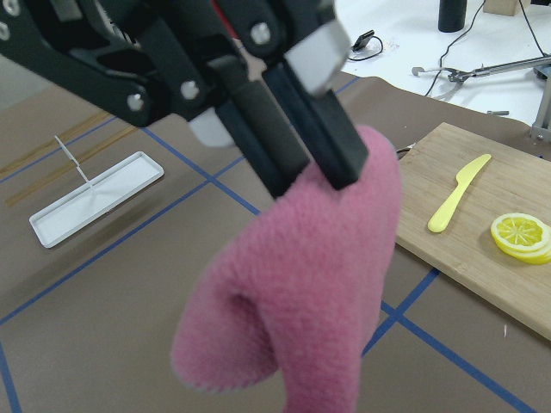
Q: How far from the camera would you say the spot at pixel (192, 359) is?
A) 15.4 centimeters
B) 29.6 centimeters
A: A)
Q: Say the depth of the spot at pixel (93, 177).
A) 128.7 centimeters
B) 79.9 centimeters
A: B)
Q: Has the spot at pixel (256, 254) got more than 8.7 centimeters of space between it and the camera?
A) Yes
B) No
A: A)
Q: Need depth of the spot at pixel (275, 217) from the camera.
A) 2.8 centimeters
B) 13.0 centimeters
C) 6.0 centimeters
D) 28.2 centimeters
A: B)
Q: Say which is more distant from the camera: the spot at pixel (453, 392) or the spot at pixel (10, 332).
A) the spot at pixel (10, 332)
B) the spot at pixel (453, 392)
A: A)
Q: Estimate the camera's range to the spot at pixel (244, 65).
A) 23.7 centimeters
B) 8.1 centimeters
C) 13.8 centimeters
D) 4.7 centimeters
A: C)
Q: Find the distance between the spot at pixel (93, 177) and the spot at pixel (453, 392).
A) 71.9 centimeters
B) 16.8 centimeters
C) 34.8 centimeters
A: A)
